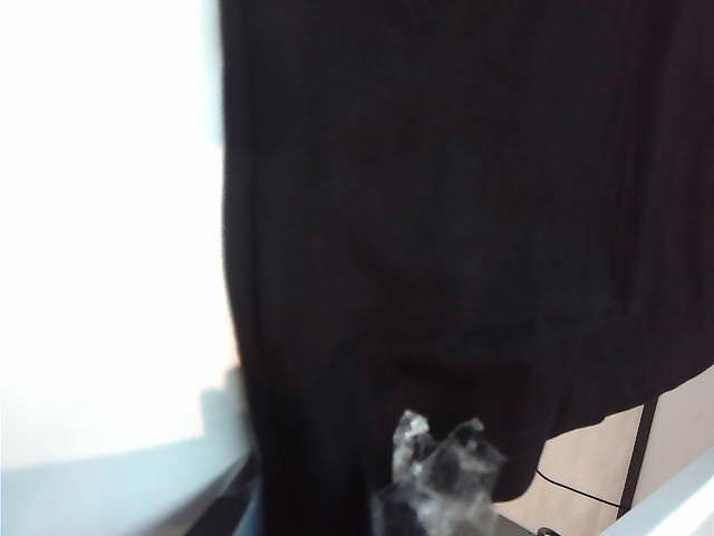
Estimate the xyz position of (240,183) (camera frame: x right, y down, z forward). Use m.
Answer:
(-0.022, -0.015, 0.089)

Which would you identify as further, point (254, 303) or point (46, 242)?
point (254, 303)

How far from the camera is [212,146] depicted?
0.276 ft

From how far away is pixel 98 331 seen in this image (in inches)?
3.15

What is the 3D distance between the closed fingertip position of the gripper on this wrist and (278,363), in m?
0.022

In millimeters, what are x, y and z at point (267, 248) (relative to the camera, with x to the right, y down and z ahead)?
(-19, -4, 95)

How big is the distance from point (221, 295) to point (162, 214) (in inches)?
0.70

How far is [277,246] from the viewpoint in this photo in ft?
0.316

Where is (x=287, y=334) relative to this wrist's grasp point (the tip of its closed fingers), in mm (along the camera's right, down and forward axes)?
(-7, -25, 6)

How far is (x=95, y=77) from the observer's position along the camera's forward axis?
72 millimetres

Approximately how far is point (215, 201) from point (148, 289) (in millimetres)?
18

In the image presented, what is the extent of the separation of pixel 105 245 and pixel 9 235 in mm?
12

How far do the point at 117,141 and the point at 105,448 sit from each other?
5.0cm

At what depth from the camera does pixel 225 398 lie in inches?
3.82

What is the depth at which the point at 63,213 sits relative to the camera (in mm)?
73

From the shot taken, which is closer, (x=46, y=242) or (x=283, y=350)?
(x=46, y=242)

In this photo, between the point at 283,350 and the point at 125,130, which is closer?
the point at 125,130

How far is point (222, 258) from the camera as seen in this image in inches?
3.54

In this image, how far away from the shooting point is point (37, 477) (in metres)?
0.080

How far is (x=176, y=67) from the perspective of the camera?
78mm

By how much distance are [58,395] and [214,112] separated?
0.167 ft

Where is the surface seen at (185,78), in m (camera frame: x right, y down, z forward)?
(-0.028, -0.030, 0.079)
